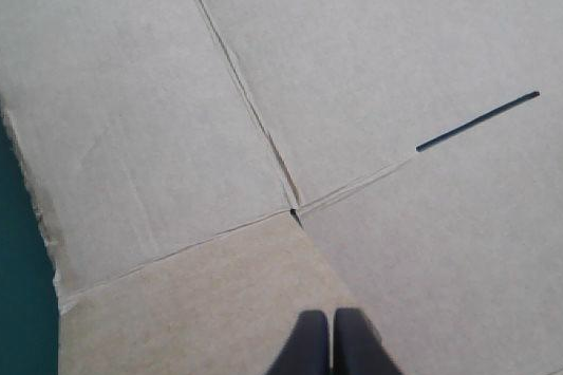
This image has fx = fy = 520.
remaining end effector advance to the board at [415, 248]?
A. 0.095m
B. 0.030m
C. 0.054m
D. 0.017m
A.

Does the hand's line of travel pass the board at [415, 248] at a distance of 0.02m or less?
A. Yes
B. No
B.

